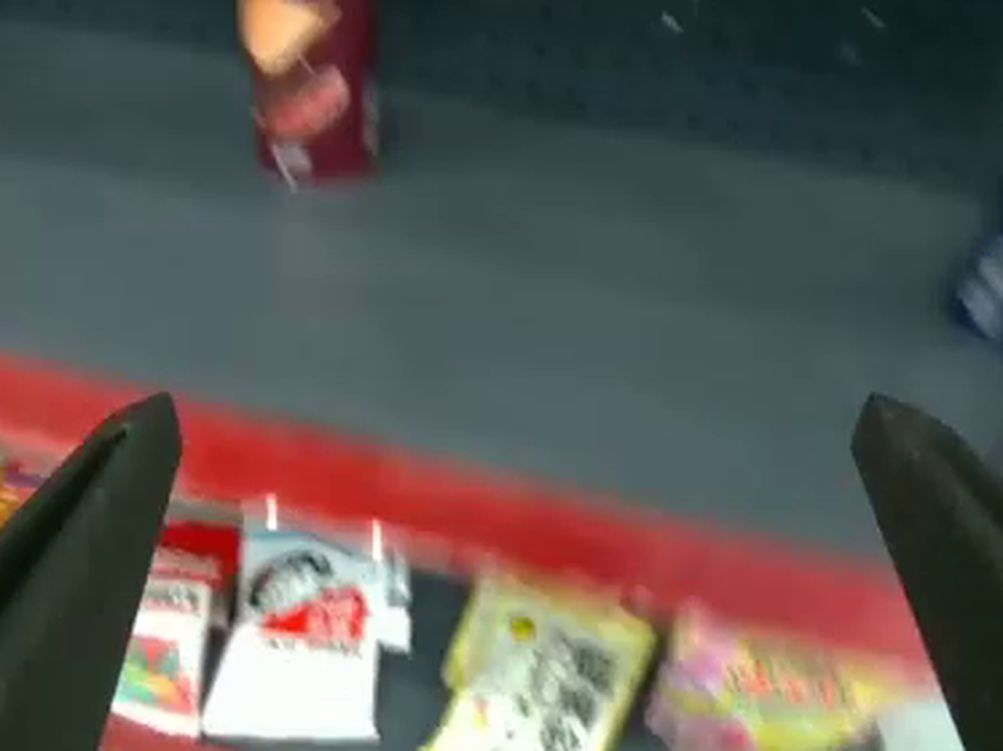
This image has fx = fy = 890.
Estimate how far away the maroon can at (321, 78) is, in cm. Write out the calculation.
Physical span ~ 5.8 cm
Edge pixels: (252, 80), (370, 77)
Span in pixels = sqrt((370 - 252)**2 + (80 - 77)**2) = 118 px
Distance = focal length * physical span / span in pixels = 890 * 5.8 / 118 = 43.7 cm
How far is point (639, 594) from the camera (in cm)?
35.5
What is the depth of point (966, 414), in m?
0.395
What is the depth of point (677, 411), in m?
0.386
